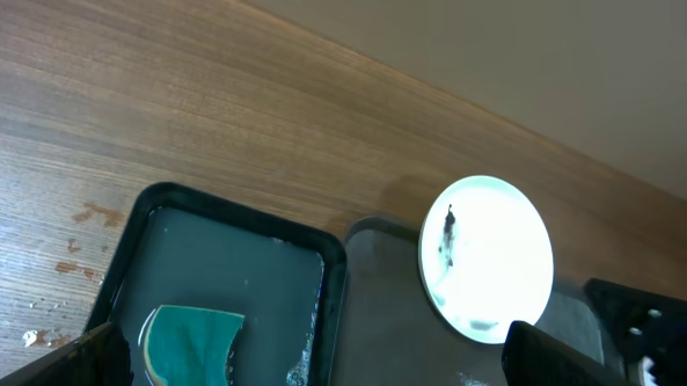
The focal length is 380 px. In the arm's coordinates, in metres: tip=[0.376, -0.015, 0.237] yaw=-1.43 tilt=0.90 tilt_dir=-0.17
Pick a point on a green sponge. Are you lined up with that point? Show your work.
Green sponge: pixel (191, 332)
Where the gripper would land if lowered vertically: (210, 353)
Gap right in the picture ≈ -0.015 m
Gap up in the picture ≈ 0.015 m
Picture right, in the arm's axes = (cos(yaw), sin(yaw)) = (cos(-1.43), sin(-1.43)) = (0.140, -0.990)
Picture up, in the arm's axes = (-sin(yaw), cos(yaw)) = (0.990, 0.140)
Move = gap right × picture right + gap up × picture up = -0.015 × (0.140, -0.990) + 0.015 × (0.990, 0.140) = (0.013, 0.017) m
Goal = tip + move = (0.376, -0.015) + (0.013, 0.017) = (0.389, 0.002) m
Length of the move = √(0.013² + 0.017²) = 0.021 m
Lined up (within 0.02 m)? 0.021 ≥ 0.02, so no
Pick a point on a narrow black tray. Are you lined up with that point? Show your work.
Narrow black tray: pixel (212, 254)
Where the gripper would land if lowered vertically: (210, 353)
Gap right in the picture ≈ -0.004 m
Gap up in the picture ≈ 0.085 m
Picture right, in the arm's axes = (cos(yaw), sin(yaw)) = (cos(-1.43), sin(-1.43)) = (0.140, -0.990)
Picture up, in the arm's axes = (-sin(yaw), cos(yaw)) = (0.990, 0.140)
Move = gap right × picture right + gap up × picture up = -0.004 × (0.140, -0.990) + 0.085 × (0.990, 0.140) = (0.084, 0.016) m
Goal = tip + move = (0.376, -0.015) + (0.084, 0.016) = (0.460, 0.001) m
Length of the move = √(0.084² + 0.016²) = 0.086 m
Lined up (within 0.02 m)? 0.086 ≥ 0.02, so no
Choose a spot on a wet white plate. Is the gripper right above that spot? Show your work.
Wet white plate: pixel (484, 261)
Where the gripper would land if lowered vertically: (210, 353)
Gap right in the picture ≈ 0.304 m
Gap up in the picture ≈ 0.106 m
Picture right, in the arm's axes = (cos(yaw), sin(yaw)) = (cos(-1.43), sin(-1.43)) = (0.140, -0.990)
Picture up, in the arm's axes = (-sin(yaw), cos(yaw)) = (0.990, 0.140)
Move = gap right × picture right + gap up × picture up = 0.304 × (0.140, -0.990) + 0.106 × (0.990, 0.140) = (0.147, -0.286) m
Goal = tip + move = (0.376, -0.015) + (0.147, -0.286) = (0.523, -0.301) m
Length of the move = √(0.147² + (-0.286)²) = 0.322 m
Lined up (within 0.02 m)? 0.322 ≥ 0.02, so no
